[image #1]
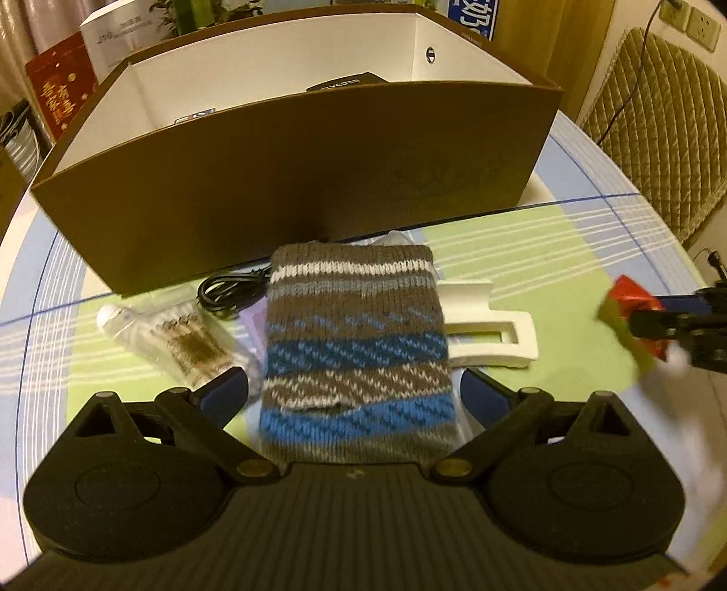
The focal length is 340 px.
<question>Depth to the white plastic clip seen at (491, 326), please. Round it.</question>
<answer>About 7 inches.</answer>
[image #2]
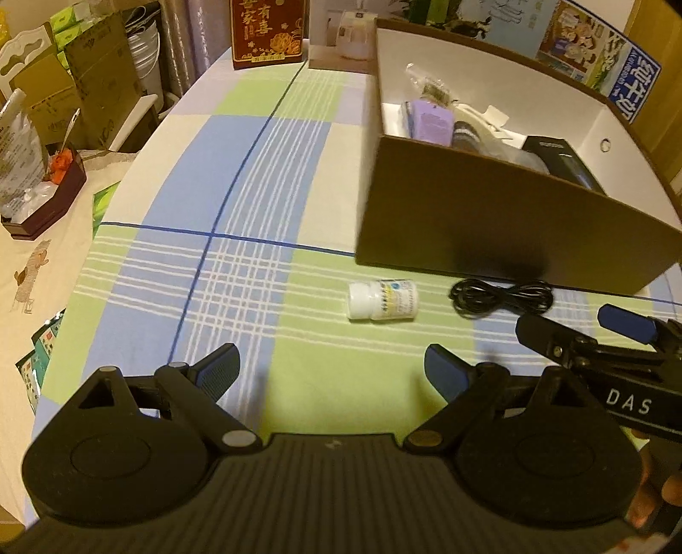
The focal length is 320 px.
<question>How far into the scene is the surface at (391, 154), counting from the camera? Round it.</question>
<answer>About 6 inches.</answer>
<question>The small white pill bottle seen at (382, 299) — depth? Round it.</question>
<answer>About 8 inches.</answer>
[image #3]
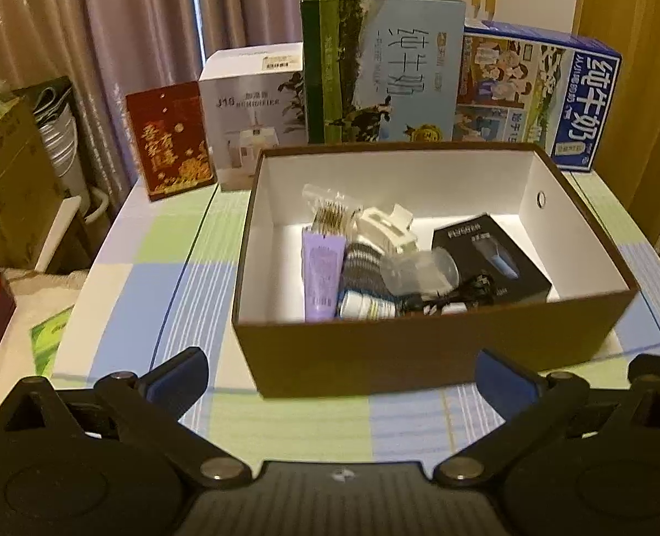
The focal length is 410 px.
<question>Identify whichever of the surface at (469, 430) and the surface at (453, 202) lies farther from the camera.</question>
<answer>The surface at (453, 202).</answer>
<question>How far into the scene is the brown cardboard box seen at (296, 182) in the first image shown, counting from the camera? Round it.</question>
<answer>About 7 inches.</answer>
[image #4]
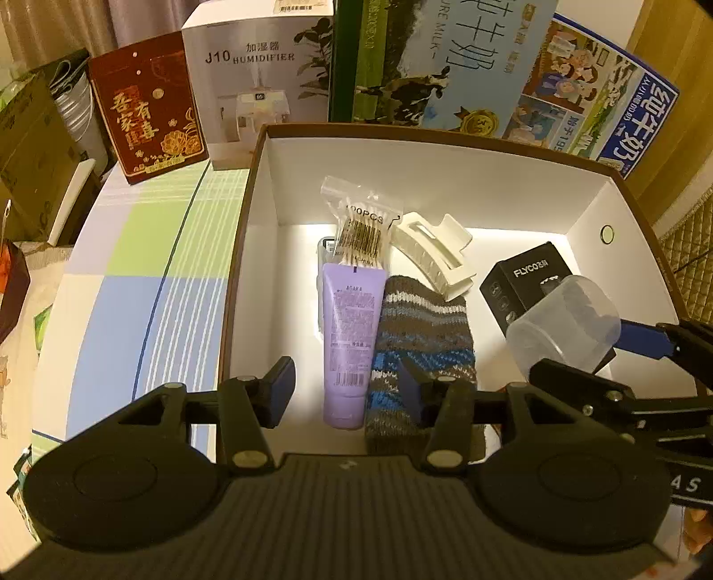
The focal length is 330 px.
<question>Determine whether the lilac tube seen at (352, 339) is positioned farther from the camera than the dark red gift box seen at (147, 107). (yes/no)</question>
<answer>No.</answer>
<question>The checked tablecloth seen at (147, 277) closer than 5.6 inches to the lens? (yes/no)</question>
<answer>No.</answer>
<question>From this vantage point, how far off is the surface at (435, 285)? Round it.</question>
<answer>About 11 inches.</answer>
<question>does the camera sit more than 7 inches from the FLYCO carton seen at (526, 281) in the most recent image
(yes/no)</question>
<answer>Yes.</answer>
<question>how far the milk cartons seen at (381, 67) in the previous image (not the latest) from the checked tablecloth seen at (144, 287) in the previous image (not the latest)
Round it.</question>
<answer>About 15 inches.</answer>
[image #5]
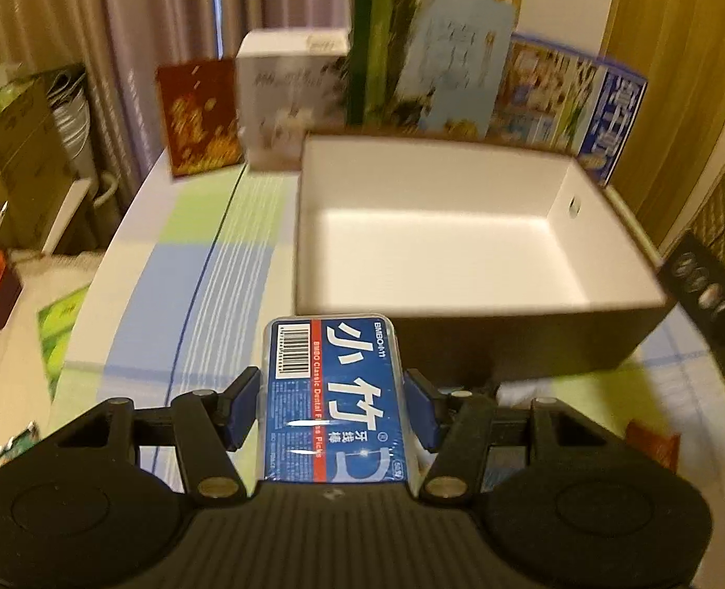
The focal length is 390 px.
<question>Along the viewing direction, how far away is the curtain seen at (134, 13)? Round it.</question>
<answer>About 36 inches.</answer>
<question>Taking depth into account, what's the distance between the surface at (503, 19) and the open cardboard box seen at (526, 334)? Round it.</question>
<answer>About 15 inches.</answer>
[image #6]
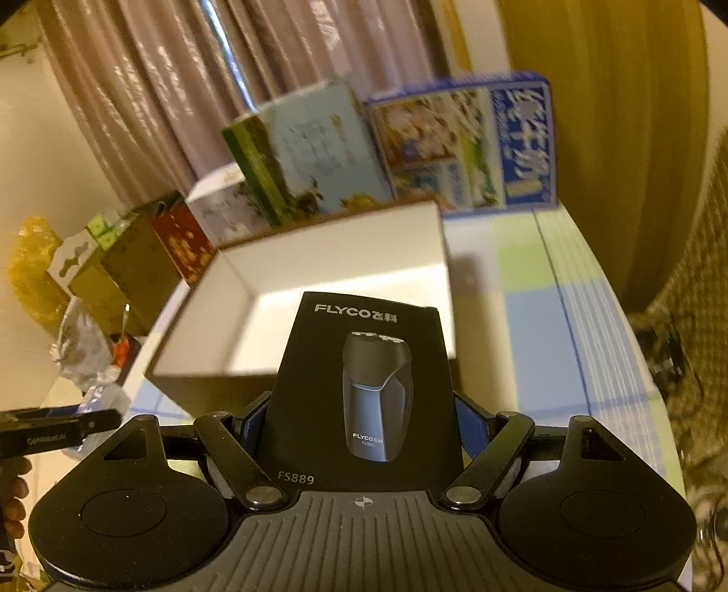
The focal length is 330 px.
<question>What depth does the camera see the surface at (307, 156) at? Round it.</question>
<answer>About 18 inches.</answer>
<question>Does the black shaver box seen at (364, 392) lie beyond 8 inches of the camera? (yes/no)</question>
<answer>No.</answer>
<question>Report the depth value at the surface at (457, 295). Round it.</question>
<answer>About 17 inches.</answer>
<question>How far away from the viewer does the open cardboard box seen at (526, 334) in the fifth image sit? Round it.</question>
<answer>About 11 inches.</answer>
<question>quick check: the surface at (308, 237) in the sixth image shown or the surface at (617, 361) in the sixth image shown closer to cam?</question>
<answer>The surface at (617, 361) in the sixth image shown.</answer>
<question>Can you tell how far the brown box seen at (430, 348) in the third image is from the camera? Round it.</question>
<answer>About 12 inches.</answer>
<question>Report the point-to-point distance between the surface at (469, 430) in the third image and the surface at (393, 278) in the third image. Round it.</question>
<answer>About 7 inches.</answer>
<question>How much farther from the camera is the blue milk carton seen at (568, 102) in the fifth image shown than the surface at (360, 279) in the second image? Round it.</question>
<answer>10 inches.</answer>
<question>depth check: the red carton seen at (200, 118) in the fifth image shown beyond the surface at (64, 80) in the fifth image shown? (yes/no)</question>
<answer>No.</answer>
